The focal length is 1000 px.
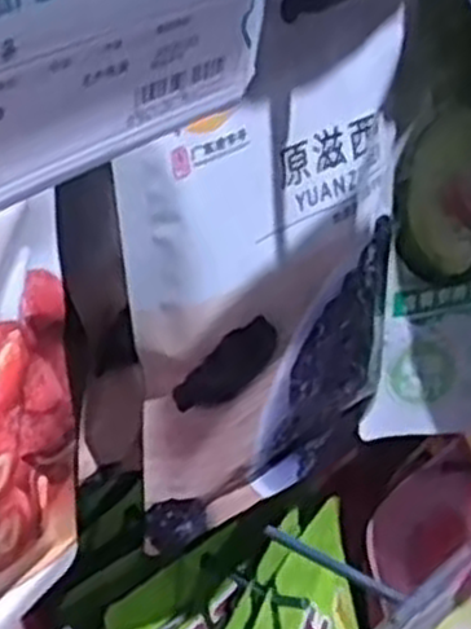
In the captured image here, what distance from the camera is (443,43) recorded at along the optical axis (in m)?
0.452

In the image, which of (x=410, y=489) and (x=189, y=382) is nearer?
(x=189, y=382)

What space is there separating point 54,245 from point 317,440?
189 mm

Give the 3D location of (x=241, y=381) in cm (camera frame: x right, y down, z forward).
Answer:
(0.2, 2.6, 38.3)

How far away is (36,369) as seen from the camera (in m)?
0.351

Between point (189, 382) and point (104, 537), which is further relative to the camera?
point (104, 537)

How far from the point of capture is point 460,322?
1.659 feet

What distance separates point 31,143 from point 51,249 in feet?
0.537

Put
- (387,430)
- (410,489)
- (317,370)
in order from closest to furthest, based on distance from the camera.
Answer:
(317,370), (387,430), (410,489)

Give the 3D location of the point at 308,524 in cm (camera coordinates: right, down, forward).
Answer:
(4.2, 12.1, 56.8)

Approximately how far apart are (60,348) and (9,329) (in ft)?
0.113

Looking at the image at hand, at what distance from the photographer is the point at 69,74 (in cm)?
17.0

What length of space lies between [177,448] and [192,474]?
0.050 ft

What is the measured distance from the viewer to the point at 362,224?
1.353 ft

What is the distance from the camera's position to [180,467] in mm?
393

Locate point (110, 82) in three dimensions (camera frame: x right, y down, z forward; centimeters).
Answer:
(-2.2, -4.0, 17.9)

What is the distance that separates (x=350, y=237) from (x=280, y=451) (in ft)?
0.322

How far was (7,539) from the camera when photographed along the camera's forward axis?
337 mm

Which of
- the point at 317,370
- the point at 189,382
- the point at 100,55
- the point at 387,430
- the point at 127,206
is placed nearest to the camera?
the point at 100,55

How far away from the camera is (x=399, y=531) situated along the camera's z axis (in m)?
0.601

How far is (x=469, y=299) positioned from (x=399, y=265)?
45 millimetres

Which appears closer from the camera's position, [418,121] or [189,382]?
[189,382]

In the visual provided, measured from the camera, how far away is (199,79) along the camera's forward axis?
0.198 metres
